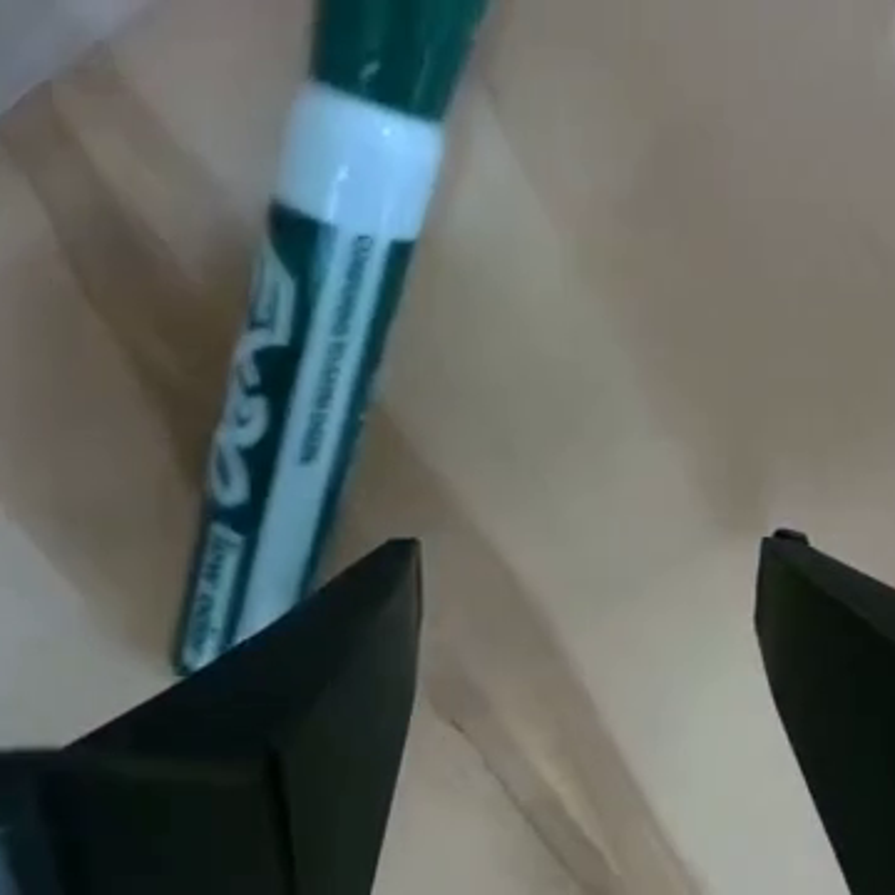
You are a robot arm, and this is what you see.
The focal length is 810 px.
Tell me whether the green marker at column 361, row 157 is left or right of the end effector.
=> left
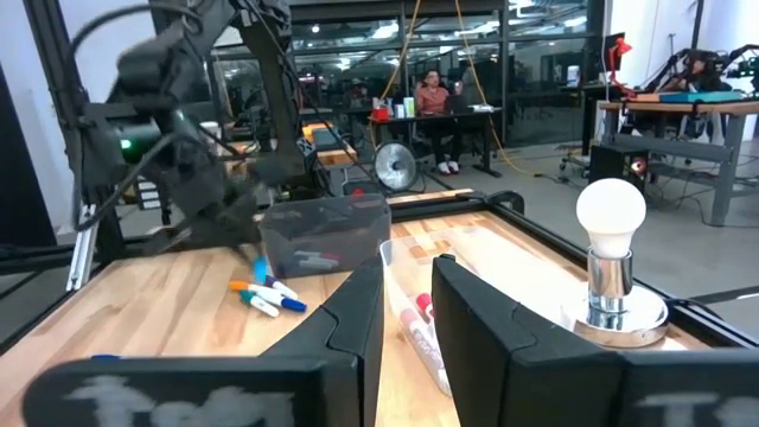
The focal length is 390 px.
Tell me whether the marker at column 252, row 298 is left or right of the end effector.
=> left
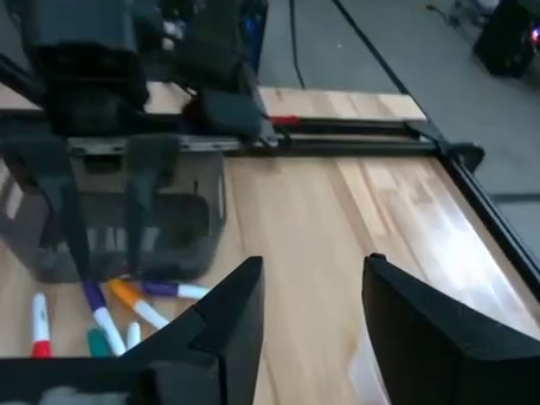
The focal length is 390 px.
Tell me whether the pink dry-erase marker at column 42, row 336 is left or right of the end effector.
=> left
